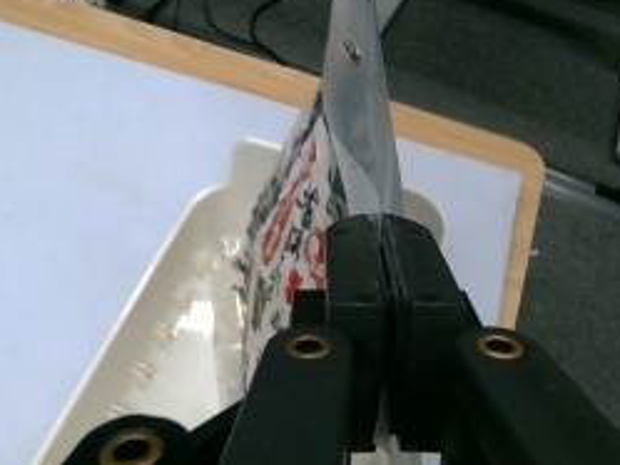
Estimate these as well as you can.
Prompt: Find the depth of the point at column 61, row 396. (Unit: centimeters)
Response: 31

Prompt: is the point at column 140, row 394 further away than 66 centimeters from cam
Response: no

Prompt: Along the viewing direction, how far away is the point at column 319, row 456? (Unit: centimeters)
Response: 5

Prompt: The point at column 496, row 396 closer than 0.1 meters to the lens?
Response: yes

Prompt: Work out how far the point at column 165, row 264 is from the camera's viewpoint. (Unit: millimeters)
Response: 301

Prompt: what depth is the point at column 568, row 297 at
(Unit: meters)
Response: 1.08

